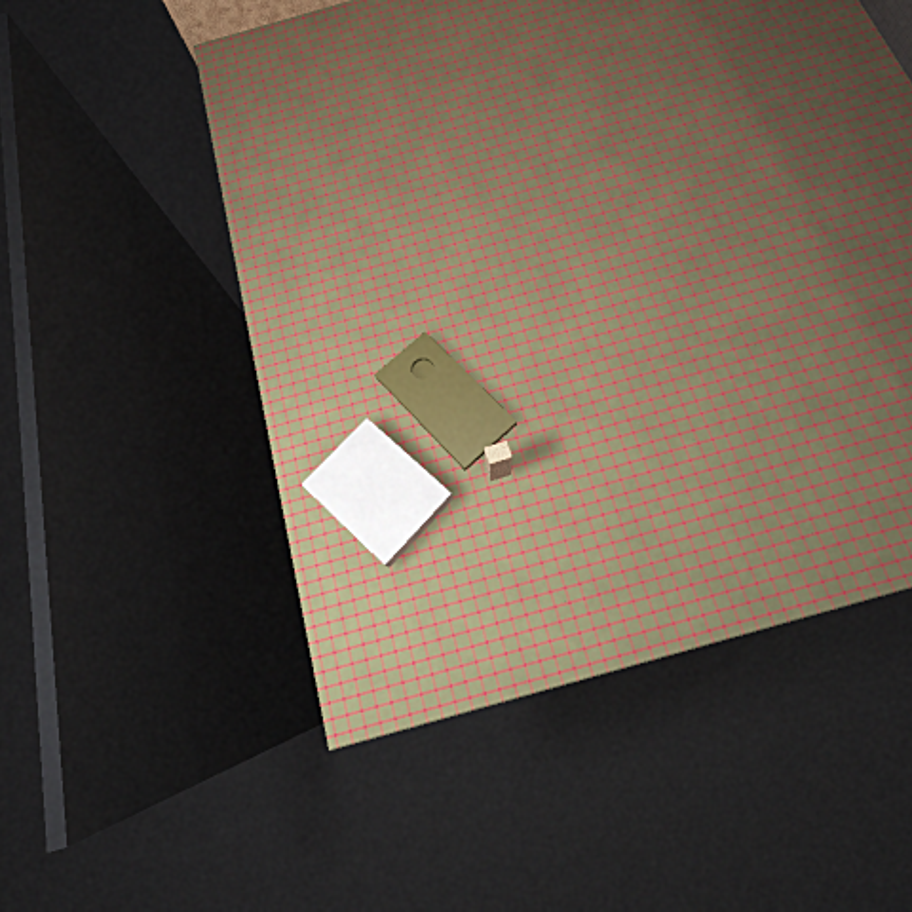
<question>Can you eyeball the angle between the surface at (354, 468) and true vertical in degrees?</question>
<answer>Approximately 90°.</answer>
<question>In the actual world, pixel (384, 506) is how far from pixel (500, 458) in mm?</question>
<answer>Approximately 153 mm.</answer>
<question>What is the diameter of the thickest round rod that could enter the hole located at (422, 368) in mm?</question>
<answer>Approximately 30 mm.</answer>
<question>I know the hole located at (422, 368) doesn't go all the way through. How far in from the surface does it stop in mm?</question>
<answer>Approximately 7 mm.</answer>
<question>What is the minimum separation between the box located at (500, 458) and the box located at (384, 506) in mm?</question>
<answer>Approximately 51 mm.</answer>
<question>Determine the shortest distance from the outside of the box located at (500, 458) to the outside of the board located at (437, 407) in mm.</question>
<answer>Approximately 13 mm.</answer>
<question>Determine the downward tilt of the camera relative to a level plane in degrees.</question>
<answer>Approximately 73°.</answer>
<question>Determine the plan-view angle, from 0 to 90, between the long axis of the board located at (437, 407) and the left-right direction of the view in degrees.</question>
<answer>Approximately 48°.</answer>
